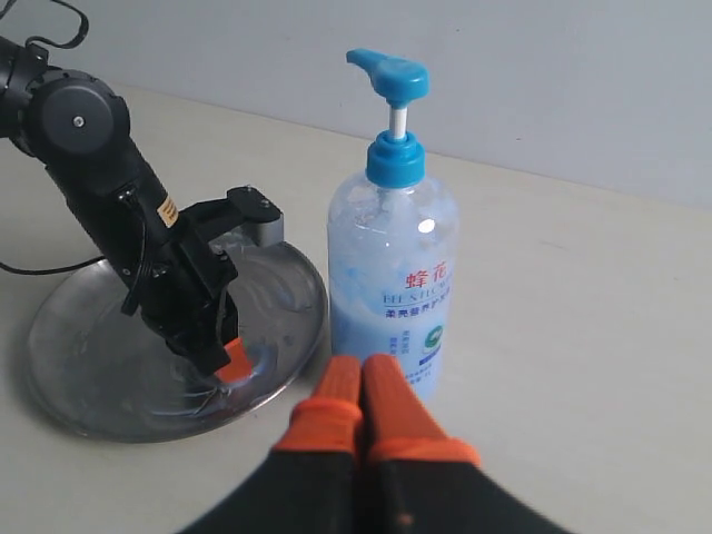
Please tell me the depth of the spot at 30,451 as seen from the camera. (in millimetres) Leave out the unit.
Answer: 412
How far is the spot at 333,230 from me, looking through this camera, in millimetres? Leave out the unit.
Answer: 365
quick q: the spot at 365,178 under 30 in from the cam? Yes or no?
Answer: Yes
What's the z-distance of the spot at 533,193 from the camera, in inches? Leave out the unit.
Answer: 26.5
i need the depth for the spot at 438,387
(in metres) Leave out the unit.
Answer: 0.455
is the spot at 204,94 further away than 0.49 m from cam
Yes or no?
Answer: Yes
